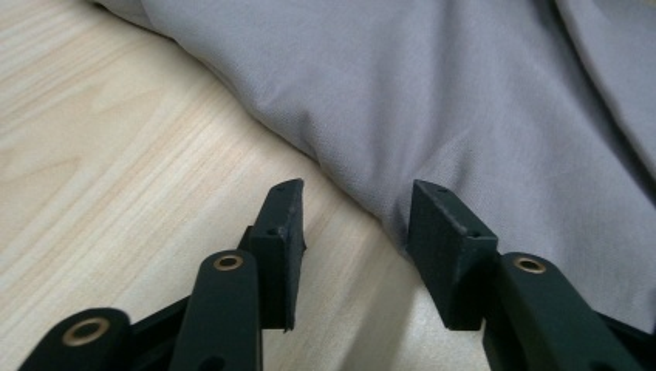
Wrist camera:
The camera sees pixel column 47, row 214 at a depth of 10.9 cm.
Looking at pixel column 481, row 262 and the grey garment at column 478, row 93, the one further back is the grey garment at column 478, row 93.
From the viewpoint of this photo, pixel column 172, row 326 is 6.4 cm away.
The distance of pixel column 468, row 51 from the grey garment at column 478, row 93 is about 2.9 cm.
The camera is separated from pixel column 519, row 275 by 6.5 cm.
